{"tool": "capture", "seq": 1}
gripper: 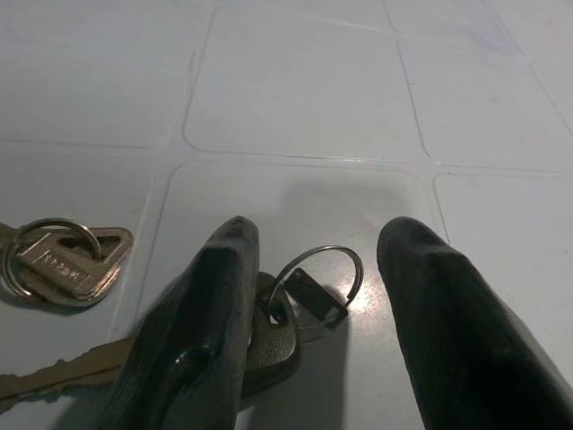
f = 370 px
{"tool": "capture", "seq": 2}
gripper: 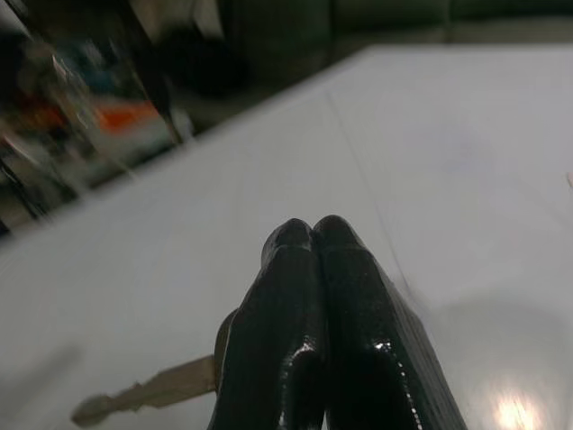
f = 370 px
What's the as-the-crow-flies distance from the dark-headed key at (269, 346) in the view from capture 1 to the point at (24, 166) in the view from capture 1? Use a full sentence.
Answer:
The estimated distance from the point at (24, 166) in the view from capture 1 to the dark-headed key at (269, 346) in the view from capture 1 is 0.100m.
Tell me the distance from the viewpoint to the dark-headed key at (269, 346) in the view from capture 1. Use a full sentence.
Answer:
In camera coordinates, the dark-headed key at (269, 346) in the view from capture 1 has a depth of 0.095m.
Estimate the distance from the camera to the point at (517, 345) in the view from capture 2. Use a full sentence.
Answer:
From the lens, the point at (517, 345) in the view from capture 2 is about 0.170m away.
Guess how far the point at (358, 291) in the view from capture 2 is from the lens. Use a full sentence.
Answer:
The estimated depth of the point at (358, 291) in the view from capture 2 from the camera is 0.064m.
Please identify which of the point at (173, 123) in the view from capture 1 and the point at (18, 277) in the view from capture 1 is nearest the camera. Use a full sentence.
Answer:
Measured from the camera, the closer of the point at (173, 123) in the view from capture 1 and the point at (18, 277) in the view from capture 1 is the point at (18, 277) in the view from capture 1.
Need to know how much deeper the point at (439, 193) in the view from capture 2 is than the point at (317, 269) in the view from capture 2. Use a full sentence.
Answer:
Depth-wise, the point at (439, 193) in the view from capture 2 exceeds the point at (317, 269) in the view from capture 2 by 0.209m.
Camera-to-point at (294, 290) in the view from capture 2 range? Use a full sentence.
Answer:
Looking through the camera, the point at (294, 290) in the view from capture 2 is about 0.063m away.
